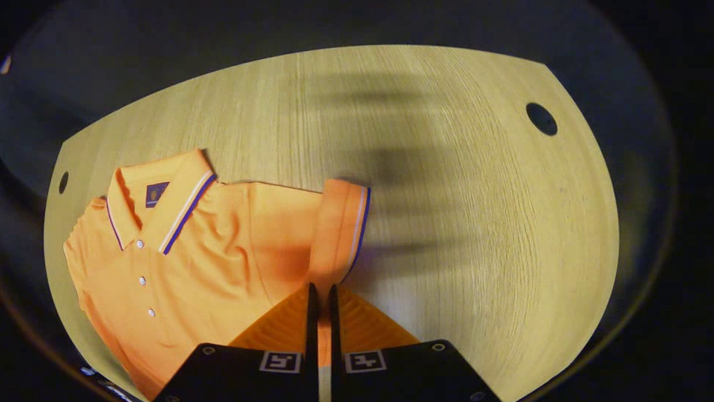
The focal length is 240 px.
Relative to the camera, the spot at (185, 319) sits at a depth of 150 millimetres.
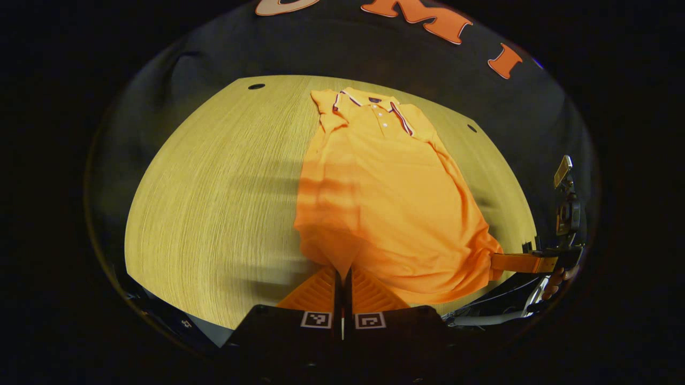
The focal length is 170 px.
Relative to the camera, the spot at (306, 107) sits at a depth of 339 millimetres.
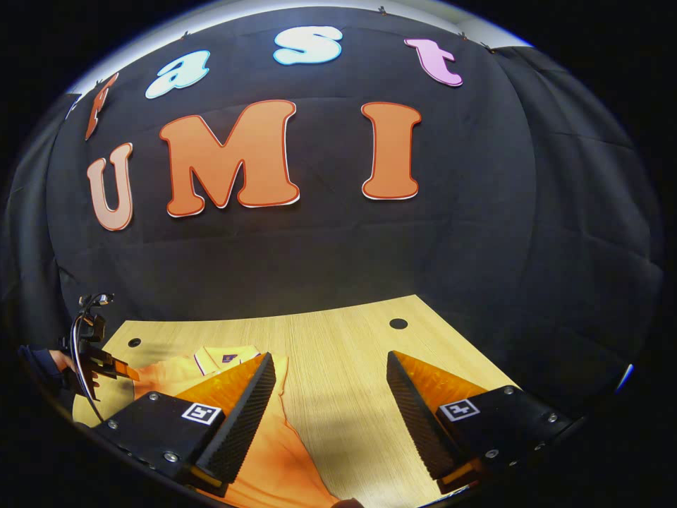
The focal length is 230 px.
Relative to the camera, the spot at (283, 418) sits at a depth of 278 millimetres.
